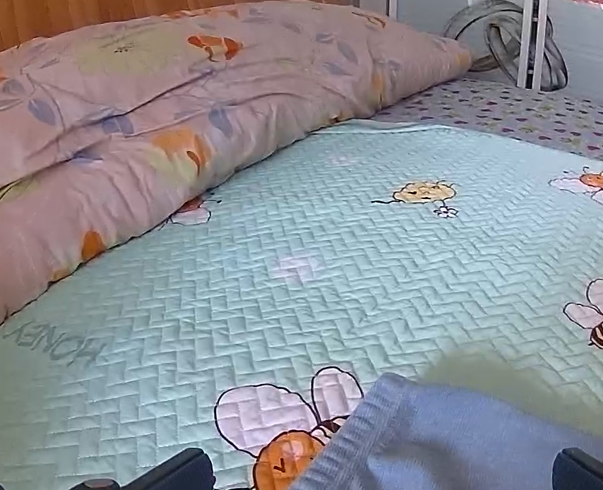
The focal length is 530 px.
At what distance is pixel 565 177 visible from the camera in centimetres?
75.8

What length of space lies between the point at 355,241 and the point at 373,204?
104mm

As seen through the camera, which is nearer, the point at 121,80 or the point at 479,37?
the point at 121,80

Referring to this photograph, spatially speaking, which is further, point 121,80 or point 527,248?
point 121,80

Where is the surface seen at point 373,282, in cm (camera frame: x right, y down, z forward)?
(7.0, 3.6, 50.9)

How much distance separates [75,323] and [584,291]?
0.49 m

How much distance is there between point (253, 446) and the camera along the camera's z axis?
331 millimetres

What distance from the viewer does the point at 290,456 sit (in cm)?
32.1

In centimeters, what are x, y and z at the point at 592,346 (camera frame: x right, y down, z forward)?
(24.4, 8.1, 39.1)

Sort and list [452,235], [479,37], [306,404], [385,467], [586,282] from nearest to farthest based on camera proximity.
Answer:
[385,467], [306,404], [586,282], [452,235], [479,37]

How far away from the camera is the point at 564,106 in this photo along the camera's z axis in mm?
1303

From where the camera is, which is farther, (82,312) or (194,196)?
(194,196)

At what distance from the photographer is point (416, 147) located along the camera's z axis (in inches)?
35.51

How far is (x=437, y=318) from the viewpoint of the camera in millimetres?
446

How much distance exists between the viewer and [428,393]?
31.1cm

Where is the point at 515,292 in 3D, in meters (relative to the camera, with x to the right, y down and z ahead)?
(0.204, 0.043, 0.476)

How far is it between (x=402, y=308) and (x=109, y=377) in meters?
0.26

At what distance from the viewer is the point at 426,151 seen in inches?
34.56

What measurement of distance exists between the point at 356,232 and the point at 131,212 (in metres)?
0.27

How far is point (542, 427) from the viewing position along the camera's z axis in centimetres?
27.8

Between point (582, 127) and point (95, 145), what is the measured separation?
102.9 cm

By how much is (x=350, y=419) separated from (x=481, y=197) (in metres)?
0.48

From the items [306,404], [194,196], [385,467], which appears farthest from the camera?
[194,196]
